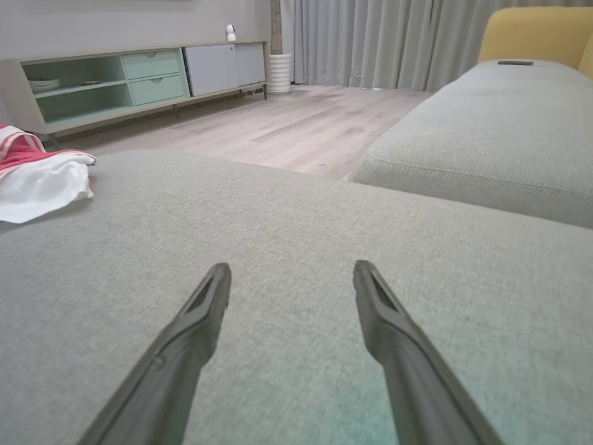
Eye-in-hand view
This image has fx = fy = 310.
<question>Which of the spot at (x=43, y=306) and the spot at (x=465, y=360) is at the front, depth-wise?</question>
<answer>the spot at (x=465, y=360)</answer>
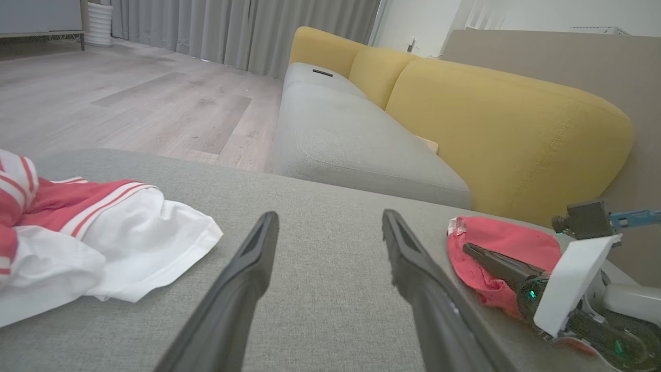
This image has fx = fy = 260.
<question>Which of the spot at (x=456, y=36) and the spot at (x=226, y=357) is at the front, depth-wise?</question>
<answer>the spot at (x=226, y=357)</answer>
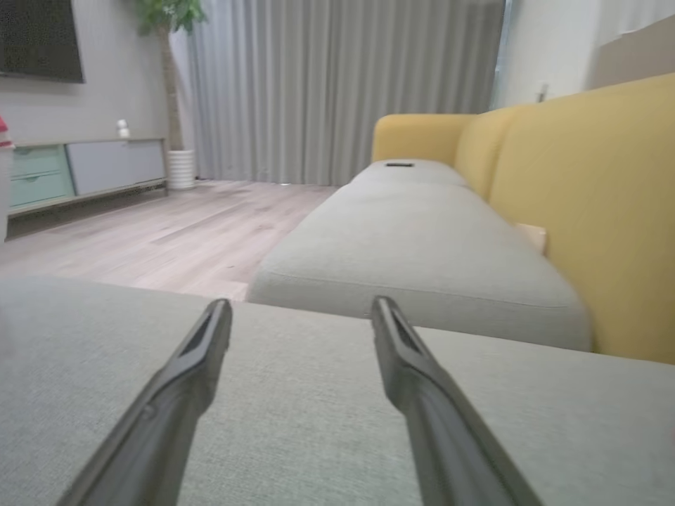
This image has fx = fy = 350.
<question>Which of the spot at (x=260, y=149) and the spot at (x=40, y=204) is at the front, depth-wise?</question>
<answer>the spot at (x=40, y=204)</answer>
